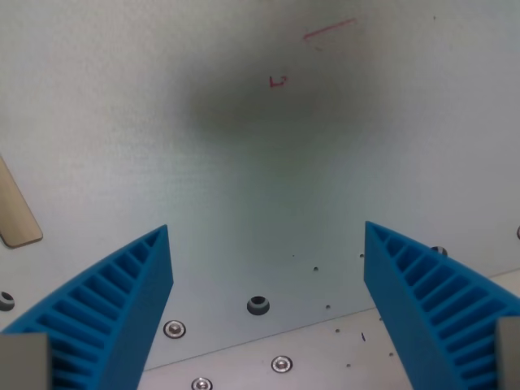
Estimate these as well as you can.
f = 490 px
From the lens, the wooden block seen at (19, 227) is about 34.2 cm away.
